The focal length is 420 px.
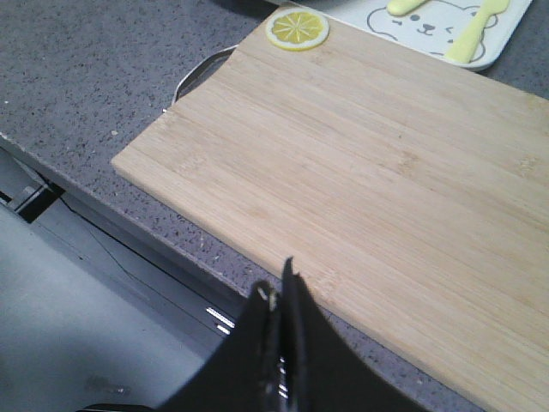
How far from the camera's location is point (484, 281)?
0.856 ft

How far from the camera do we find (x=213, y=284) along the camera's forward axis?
0.306 m

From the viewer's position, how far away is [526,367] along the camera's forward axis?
0.235m

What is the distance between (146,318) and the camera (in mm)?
1113

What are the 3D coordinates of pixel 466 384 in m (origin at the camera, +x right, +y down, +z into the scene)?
(0.106, 0.102, 0.232)

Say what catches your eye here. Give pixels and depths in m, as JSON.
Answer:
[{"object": "wooden cutting board", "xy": [368, 171], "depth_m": 0.308}]

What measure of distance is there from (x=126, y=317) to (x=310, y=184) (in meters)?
0.968

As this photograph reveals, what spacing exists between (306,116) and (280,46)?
8.4cm

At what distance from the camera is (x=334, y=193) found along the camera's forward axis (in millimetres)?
299

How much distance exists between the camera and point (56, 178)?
0.350 m

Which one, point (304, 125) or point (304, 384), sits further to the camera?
point (304, 125)

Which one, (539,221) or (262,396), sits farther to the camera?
(539,221)

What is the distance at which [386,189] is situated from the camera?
0.299m

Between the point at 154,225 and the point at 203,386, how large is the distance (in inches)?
9.95

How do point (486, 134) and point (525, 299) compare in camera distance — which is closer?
point (525, 299)

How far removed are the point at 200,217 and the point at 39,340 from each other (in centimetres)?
104.2

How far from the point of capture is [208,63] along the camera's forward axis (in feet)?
1.286

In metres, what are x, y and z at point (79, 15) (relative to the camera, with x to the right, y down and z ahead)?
(-0.202, -0.188, 0.446)
